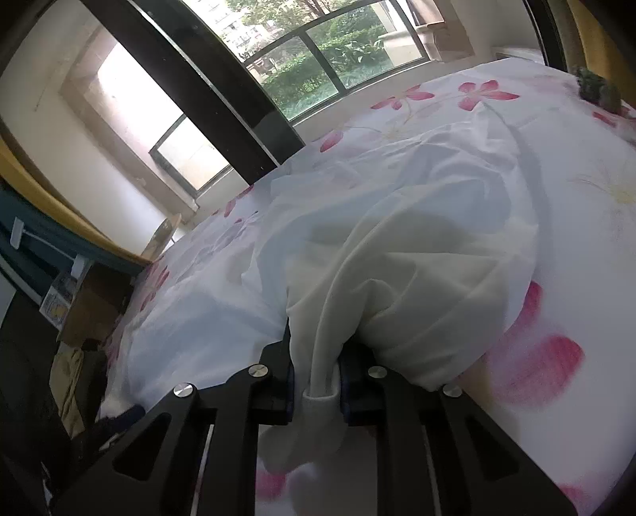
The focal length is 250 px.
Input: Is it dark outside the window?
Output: No, it's daylight outside.
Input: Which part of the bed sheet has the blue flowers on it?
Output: The flowers are pink, not blue.
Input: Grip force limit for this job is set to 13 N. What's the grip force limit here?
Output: 13 N
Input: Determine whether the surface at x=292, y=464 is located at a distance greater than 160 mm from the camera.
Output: nope
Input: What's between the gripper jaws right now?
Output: Bunched-up white fabric.
